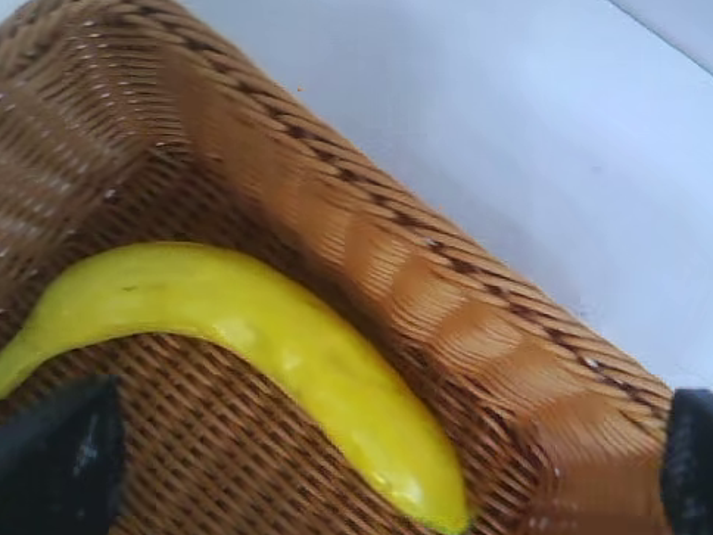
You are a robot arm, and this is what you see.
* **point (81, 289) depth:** 12 in.
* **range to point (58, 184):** 12 in.
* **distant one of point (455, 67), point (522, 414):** Point (455, 67).
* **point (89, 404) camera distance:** 4 in.
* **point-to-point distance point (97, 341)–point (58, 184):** 3 in.
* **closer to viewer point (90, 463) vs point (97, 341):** Point (90, 463).
